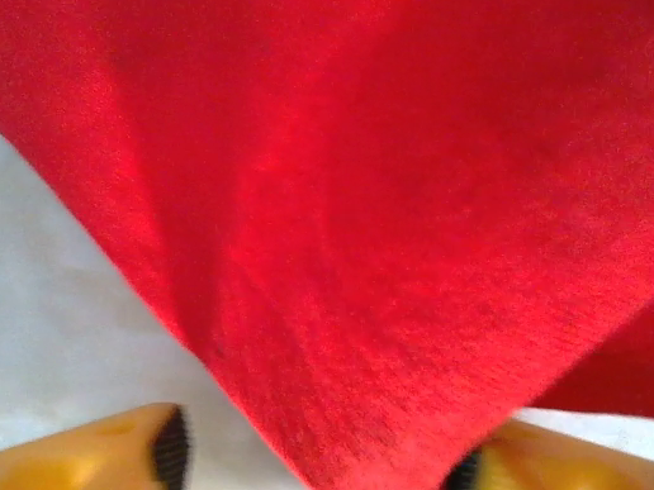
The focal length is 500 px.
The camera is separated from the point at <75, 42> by 9.5 cm.
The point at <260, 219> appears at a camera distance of 9.8 cm.
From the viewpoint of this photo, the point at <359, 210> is 9.5 cm away.
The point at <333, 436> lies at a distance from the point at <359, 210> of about 4.1 cm.
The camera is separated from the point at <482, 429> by 8.0 cm.
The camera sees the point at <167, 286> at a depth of 9.9 cm.
